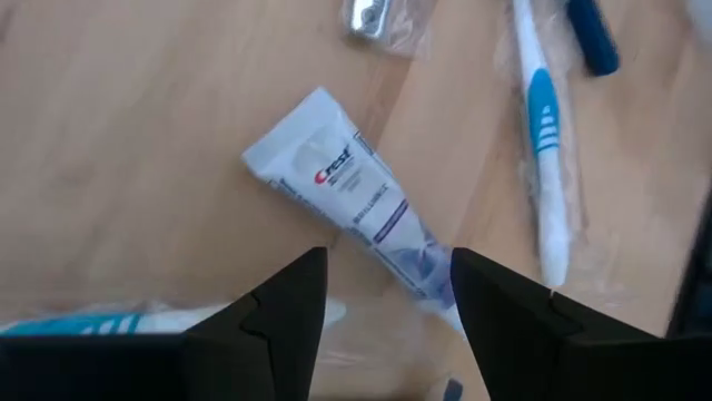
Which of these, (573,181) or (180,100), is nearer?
(180,100)

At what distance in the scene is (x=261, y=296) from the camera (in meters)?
0.075

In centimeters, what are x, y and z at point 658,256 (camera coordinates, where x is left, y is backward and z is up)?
(-16.1, -19.2, -2.9)

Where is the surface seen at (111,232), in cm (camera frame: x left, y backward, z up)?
(7.1, -10.3, -0.8)

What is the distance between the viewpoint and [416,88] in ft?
0.443

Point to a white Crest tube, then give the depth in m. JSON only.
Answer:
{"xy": [338, 183], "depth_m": 0.112}

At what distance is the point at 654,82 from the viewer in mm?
183

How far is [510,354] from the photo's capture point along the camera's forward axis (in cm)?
7.4

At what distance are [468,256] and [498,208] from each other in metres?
0.063

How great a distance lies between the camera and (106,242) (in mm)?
103

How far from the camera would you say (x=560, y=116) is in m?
0.161

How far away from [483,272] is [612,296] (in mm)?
141

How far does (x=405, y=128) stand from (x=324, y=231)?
4.8cm

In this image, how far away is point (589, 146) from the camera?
169 mm

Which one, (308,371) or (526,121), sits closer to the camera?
(308,371)

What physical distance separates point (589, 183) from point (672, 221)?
0.069 meters

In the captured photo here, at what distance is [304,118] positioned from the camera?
4.49 inches

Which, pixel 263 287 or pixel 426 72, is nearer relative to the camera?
pixel 263 287
